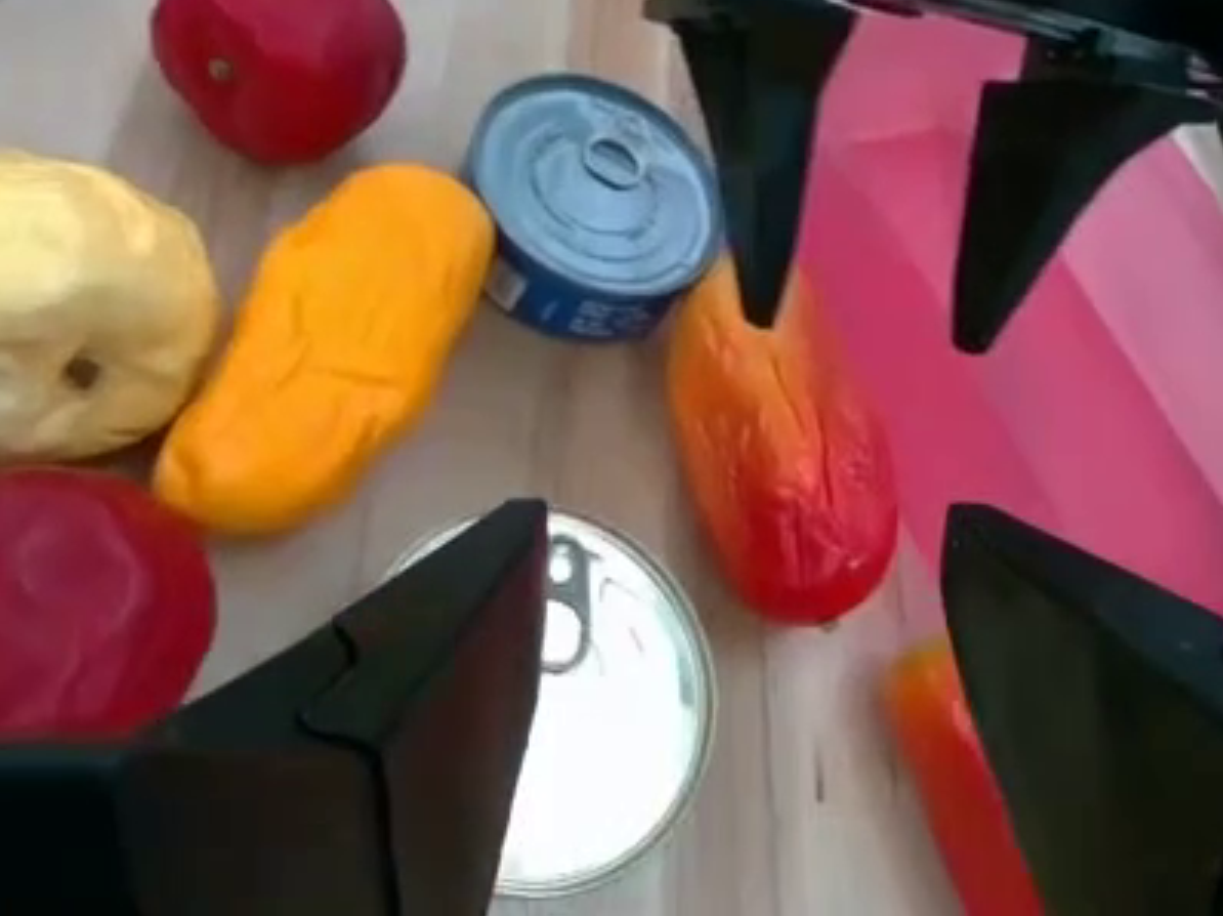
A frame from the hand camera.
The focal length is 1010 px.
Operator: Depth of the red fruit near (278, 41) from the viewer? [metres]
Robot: 0.265 metres
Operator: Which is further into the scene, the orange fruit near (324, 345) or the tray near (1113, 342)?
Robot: the tray
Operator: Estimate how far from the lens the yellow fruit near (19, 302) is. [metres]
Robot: 0.196 metres
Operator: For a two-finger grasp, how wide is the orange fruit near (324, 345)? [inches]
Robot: 1.9 inches
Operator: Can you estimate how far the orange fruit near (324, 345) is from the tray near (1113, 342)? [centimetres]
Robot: 35.0 centimetres
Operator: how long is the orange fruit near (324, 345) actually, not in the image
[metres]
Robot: 0.108 metres
